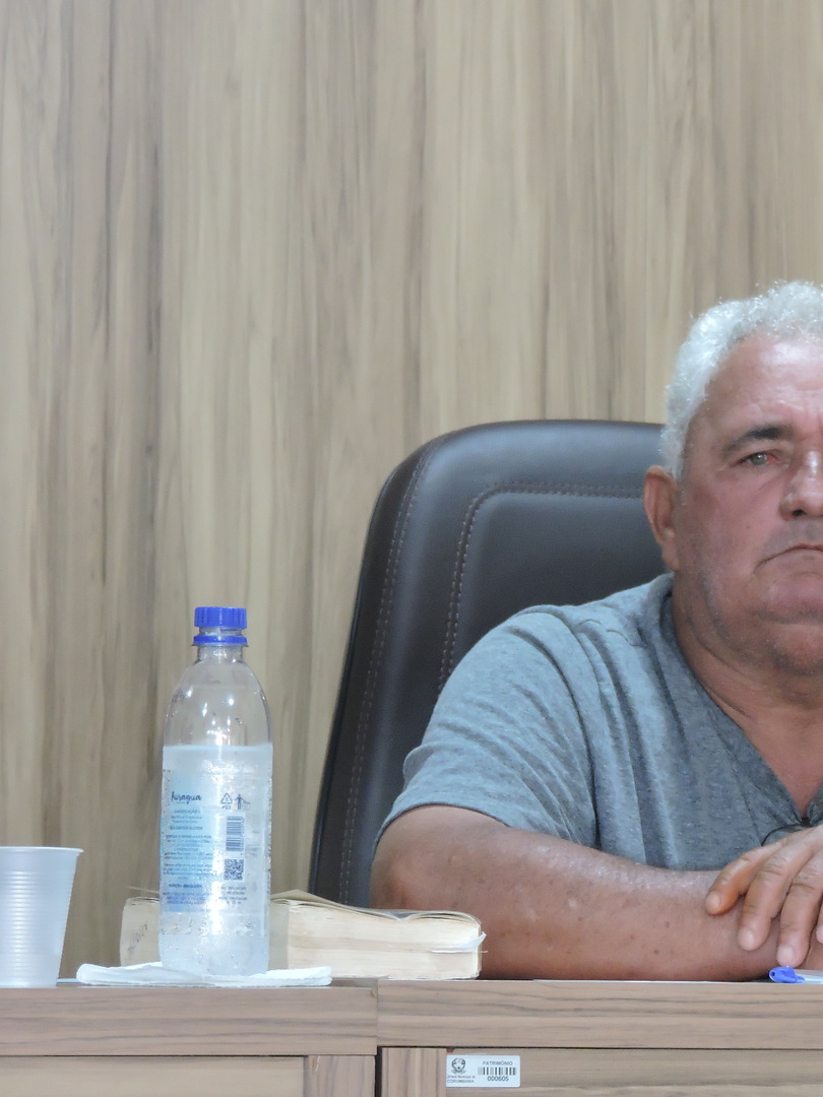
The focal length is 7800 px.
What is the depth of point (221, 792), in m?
4.528
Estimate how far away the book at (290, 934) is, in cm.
487.3
